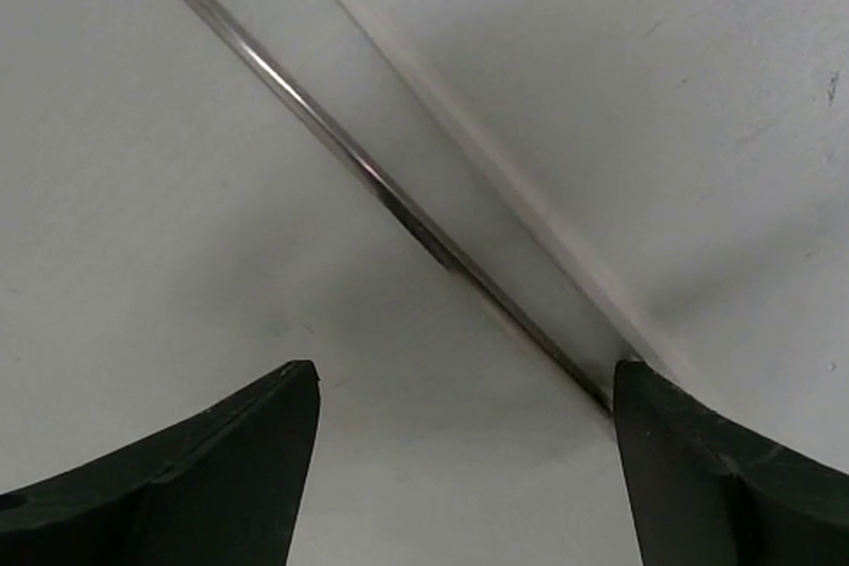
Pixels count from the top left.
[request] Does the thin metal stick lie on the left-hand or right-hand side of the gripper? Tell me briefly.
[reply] Confirmed: left.
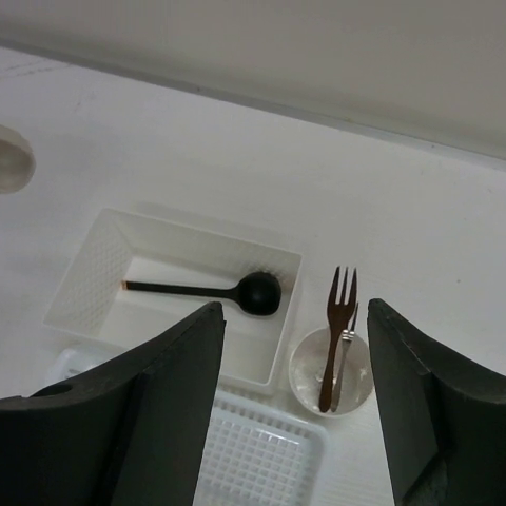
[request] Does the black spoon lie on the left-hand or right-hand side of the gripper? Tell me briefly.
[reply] Confirmed: left.
